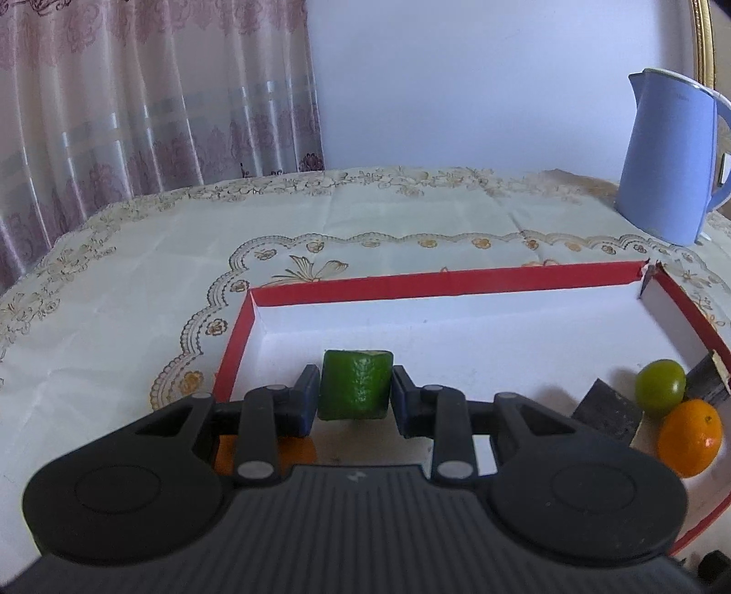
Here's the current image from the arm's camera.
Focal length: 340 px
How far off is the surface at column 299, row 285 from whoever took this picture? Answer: 8.1 inches.
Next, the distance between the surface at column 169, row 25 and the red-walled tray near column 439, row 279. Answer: 34.5 inches.
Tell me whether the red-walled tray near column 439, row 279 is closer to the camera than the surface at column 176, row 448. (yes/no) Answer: No.
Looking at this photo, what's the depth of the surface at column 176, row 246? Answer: 13.4 inches.
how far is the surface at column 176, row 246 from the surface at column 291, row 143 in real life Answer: 35.8 inches.
